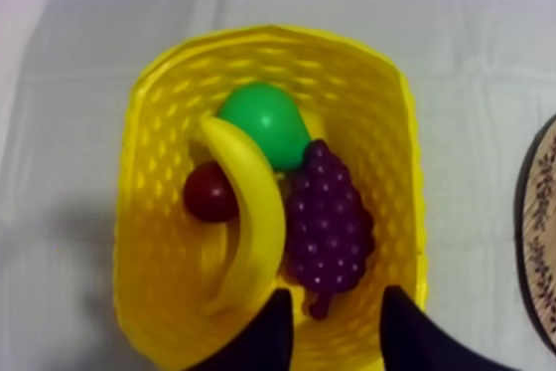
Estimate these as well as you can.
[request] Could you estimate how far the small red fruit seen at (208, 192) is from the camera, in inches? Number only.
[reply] 10.7
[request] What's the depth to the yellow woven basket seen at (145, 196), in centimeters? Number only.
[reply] 23.6
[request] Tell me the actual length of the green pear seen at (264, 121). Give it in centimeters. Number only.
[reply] 6.8
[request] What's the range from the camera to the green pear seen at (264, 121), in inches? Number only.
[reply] 10.5
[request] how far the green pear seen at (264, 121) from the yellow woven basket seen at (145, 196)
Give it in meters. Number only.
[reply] 0.098
